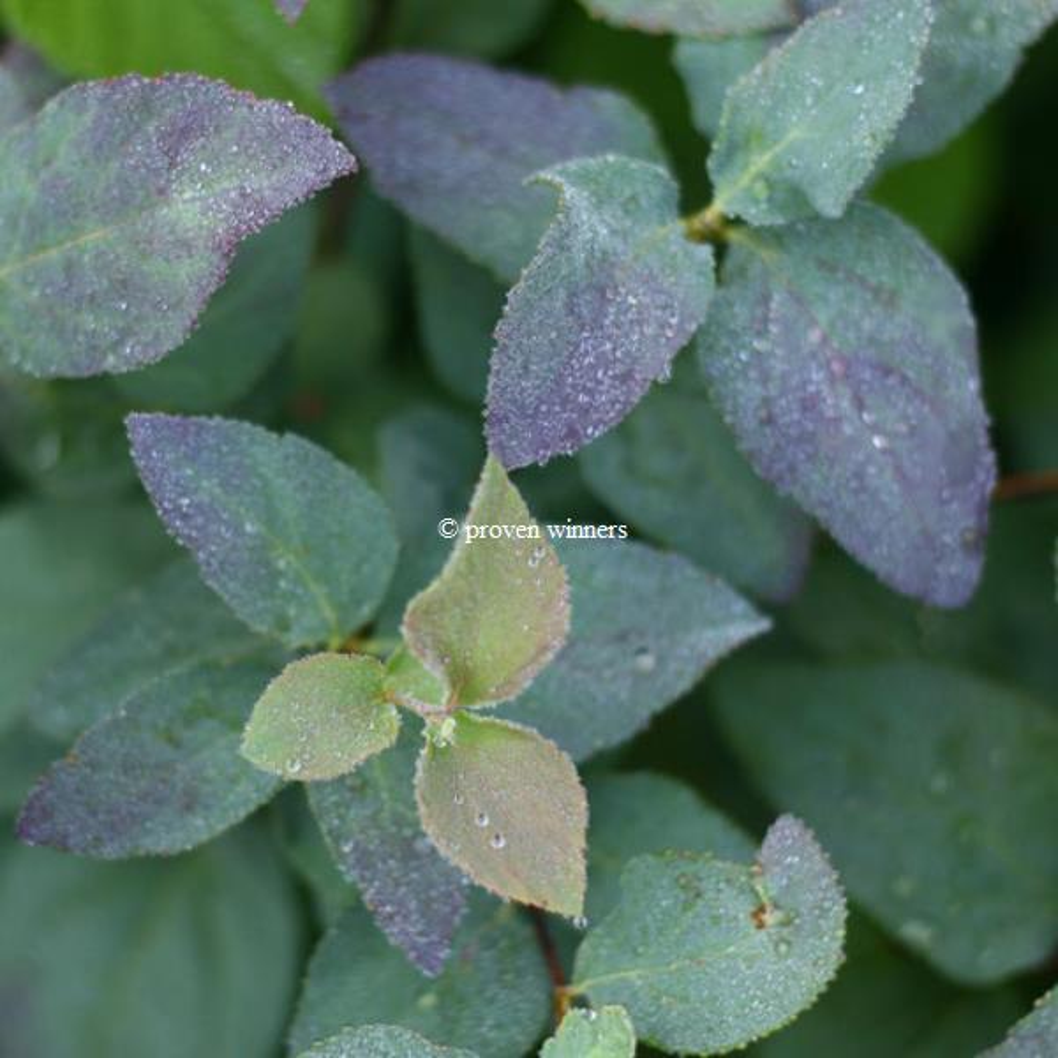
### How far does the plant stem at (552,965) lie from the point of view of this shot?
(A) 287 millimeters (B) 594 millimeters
(A) 287 millimeters

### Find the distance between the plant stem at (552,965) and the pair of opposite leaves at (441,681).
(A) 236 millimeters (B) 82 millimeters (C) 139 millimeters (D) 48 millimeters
(D) 48 millimeters

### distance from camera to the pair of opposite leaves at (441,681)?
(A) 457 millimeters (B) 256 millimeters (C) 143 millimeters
(B) 256 millimeters

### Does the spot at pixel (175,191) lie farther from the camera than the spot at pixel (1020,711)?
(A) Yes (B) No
(B) No

